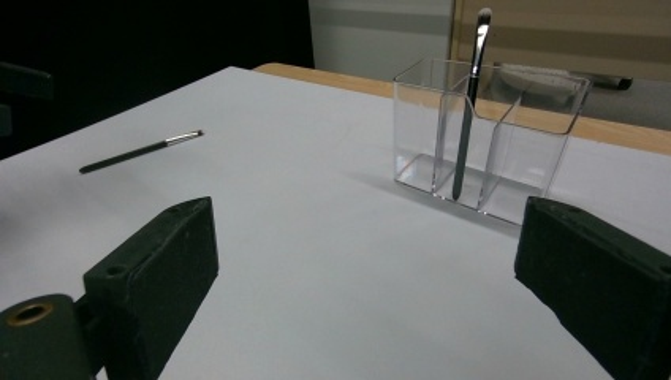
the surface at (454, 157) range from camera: 275mm
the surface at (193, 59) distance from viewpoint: 1425mm
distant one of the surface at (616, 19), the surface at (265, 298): The surface at (616, 19)
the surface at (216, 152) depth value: 413mm
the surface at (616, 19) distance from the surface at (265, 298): 1397mm
